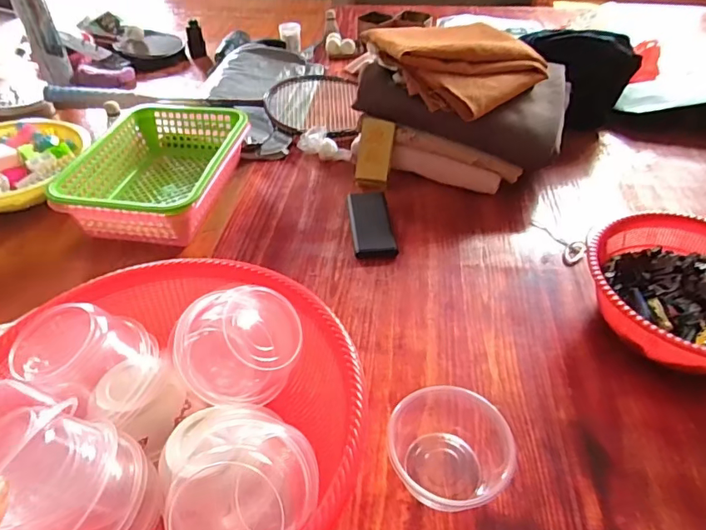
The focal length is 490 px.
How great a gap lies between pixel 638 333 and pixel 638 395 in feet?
0.234

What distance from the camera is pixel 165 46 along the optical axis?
125.7 centimetres

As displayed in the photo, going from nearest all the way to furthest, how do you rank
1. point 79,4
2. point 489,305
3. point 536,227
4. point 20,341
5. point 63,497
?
point 63,497 < point 20,341 < point 489,305 < point 536,227 < point 79,4

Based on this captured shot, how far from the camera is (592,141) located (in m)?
0.962

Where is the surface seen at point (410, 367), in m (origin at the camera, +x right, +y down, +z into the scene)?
(0.068, 0.120, 0.582)

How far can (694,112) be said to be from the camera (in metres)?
0.970

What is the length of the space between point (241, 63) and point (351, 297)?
0.748 meters

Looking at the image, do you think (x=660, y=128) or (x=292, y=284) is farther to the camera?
(x=660, y=128)

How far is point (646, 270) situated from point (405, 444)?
1.217 ft

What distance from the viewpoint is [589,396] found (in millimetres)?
546

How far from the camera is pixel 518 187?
0.828 meters

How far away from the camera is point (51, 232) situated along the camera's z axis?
2.497 feet

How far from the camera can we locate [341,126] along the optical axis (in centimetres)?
97.1

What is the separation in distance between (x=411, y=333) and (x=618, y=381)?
239 millimetres

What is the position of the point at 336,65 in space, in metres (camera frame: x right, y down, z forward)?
(-0.042, -0.510, 1.261)

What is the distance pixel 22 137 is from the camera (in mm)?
835

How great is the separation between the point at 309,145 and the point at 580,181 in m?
0.487

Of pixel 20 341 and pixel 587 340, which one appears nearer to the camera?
pixel 20 341

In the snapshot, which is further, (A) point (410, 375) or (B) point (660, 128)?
(B) point (660, 128)

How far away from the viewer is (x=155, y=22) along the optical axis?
2.206 m

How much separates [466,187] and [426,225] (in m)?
0.110

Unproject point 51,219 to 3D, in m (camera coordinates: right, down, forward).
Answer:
(-0.478, -0.072, 0.780)

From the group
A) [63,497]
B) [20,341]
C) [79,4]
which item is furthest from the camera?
[79,4]
